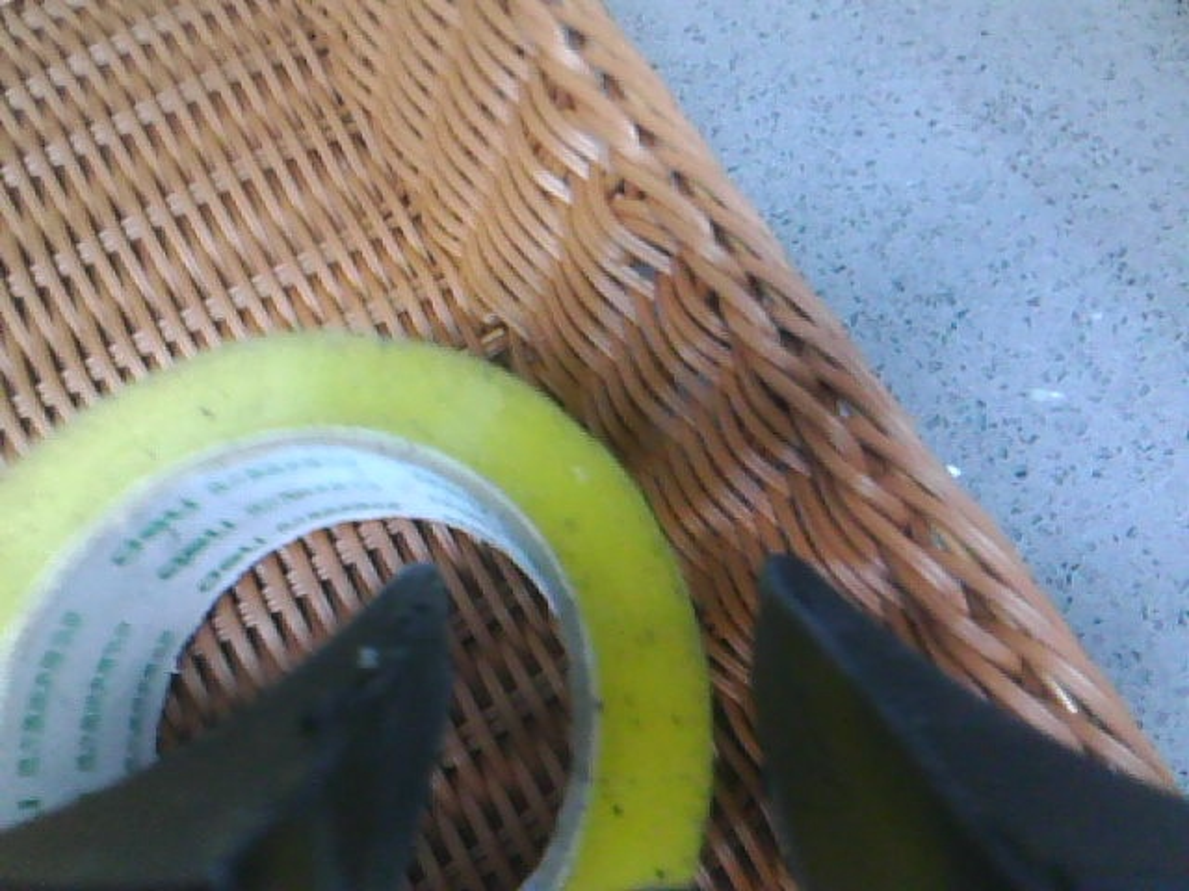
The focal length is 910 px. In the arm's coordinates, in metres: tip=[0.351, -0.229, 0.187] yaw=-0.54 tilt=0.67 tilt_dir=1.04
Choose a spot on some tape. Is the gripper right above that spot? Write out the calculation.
Tape: at (257, 444)
Spot straight below the gripper: (591, 669)
Offset right in the image ≈ -0.049 m
Offset up in the image ≈ 0.030 m
Image right, in the arm's axes = (cos(yaw), sin(yaw)) = (cos(-0.54), sin(-0.54)) = (0.858, -0.514)
Image up, in the arm's axes = (-sin(yaw), cos(yaw)) = (0.514, 0.858)
Move = offset right × image right + offset up × image up = -0.049 × (0.858, -0.514) + 0.030 × (0.514, 0.858) = (-0.027, 0.051) m
New position = tip + move = (0.351, -0.229) + (-0.027, 0.051) = (0.324, -0.178) m
Length of the move = √((-0.027)² + 0.051²) = 0.058 m
Lined up (within 0.02 m)? 0.058 ≥ 0.02, so no
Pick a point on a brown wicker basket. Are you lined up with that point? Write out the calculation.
Brown wicker basket: at (472, 175)
Spot straight below the gripper: (591, 669)
Offset right in the image ≈ -0.025 m
Offset up in the image ≈ 0.095 m
Image right, in the arm's axes = (cos(yaw), sin(yaw)) = (cos(-0.54), sin(-0.54)) = (0.858, -0.514)
Image up, in the arm's axes = (-sin(yaw), cos(yaw)) = (0.514, 0.858)
Move = offset right × image right + offset up × image up = -0.025 × (0.858, -0.514) + 0.095 × (0.514, 0.858) = (0.027, 0.094) m
New position = tip + move = (0.351, -0.229) + (0.027, 0.094) = (0.378, -0.135) m
Length of the move = √(0.027² + 0.094²) = 0.098 m
Lined up (within 0.02 m)? 0.098 ≥ 0.02, so no
